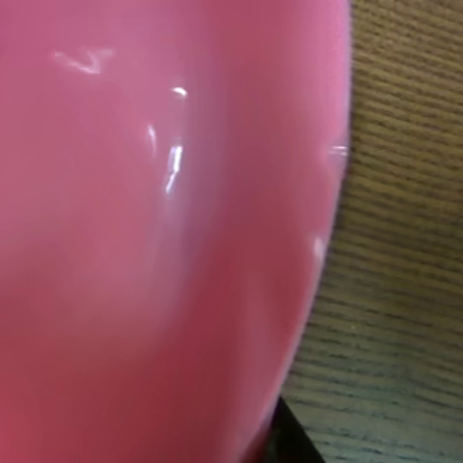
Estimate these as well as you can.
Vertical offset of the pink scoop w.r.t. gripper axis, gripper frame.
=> up by 2.0 inches
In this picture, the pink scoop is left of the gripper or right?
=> left
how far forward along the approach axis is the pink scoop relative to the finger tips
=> 0.5 inches
